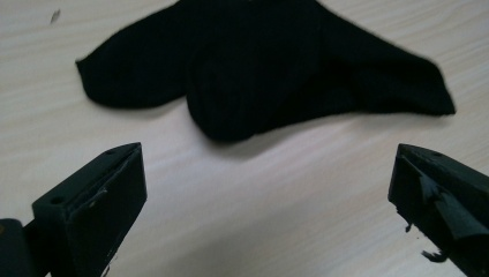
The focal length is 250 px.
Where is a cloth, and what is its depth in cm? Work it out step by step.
Location: (260, 75)
Endpoints: (79, 71), (439, 71)
Size in the image = 439 − 79 = 360 px
Real size ≈ 26.4 cm
Depth = focal length × real size ÷ size in the image = 250 × 26.4 ÷ 360 = 18.3 cm
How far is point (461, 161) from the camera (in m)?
0.160
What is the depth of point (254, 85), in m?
0.172
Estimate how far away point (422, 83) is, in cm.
18.5
